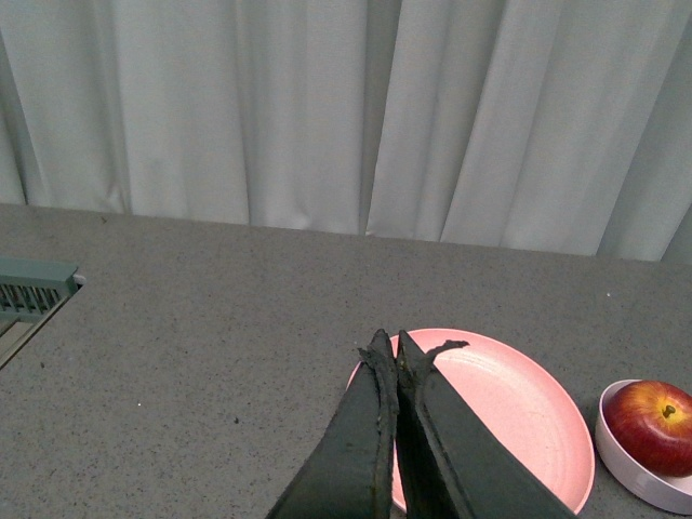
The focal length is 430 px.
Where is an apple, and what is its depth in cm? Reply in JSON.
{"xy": [651, 411], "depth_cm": 37.1}
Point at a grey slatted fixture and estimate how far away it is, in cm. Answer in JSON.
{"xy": [32, 285], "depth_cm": 59.3}
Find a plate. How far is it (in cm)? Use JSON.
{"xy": [519, 411], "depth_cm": 43.2}
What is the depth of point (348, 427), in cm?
6.9
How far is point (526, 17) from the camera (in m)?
0.54
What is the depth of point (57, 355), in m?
0.47
